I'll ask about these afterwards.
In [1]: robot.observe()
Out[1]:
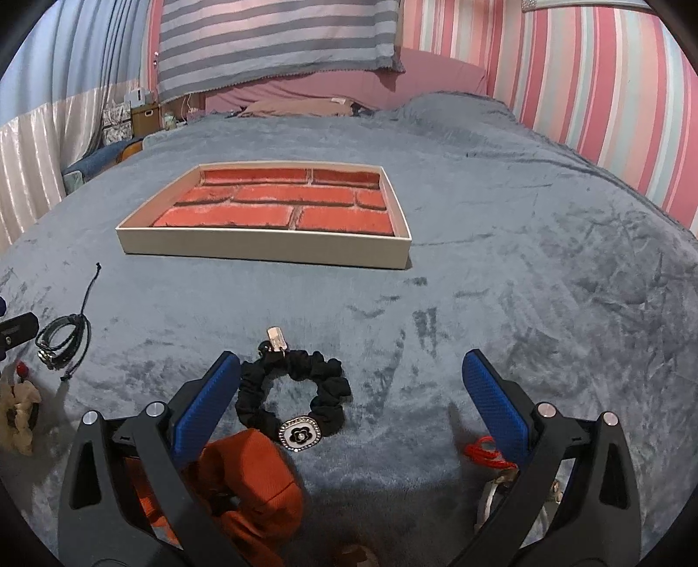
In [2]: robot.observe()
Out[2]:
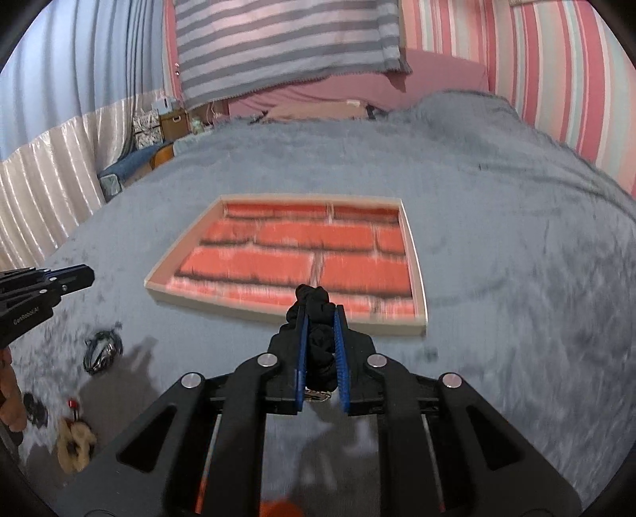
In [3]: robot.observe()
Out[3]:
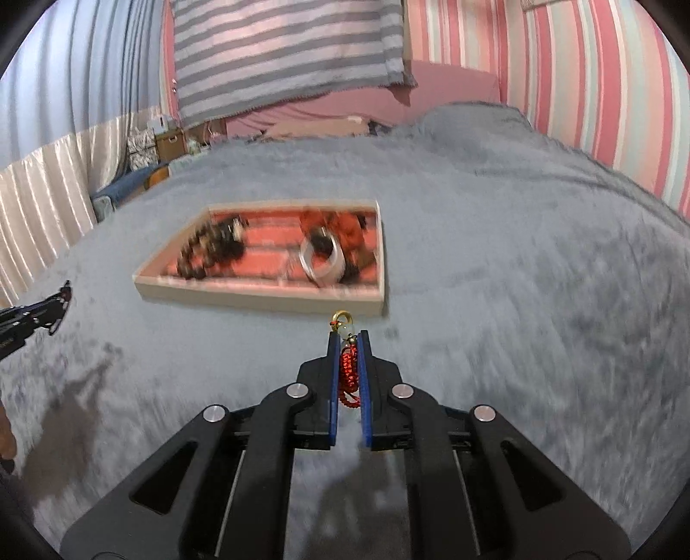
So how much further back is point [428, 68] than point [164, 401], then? 116.9cm.
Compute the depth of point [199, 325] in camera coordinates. 26.3cm.
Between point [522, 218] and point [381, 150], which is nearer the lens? Point [522, 218].
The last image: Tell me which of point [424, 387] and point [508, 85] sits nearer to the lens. Point [424, 387].
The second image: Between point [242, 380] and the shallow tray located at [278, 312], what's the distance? 16.7cm.
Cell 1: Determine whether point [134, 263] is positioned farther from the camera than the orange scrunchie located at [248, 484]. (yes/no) Yes.
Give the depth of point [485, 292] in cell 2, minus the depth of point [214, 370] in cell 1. 16.6cm.
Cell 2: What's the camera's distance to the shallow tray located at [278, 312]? 22.9cm.
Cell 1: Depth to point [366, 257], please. 25.2cm.
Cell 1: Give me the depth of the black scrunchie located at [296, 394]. 15.2cm.
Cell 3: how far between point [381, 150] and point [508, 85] 130.7cm.
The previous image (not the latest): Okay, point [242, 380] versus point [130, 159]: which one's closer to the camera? Point [242, 380].
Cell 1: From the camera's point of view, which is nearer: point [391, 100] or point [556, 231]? Point [556, 231].
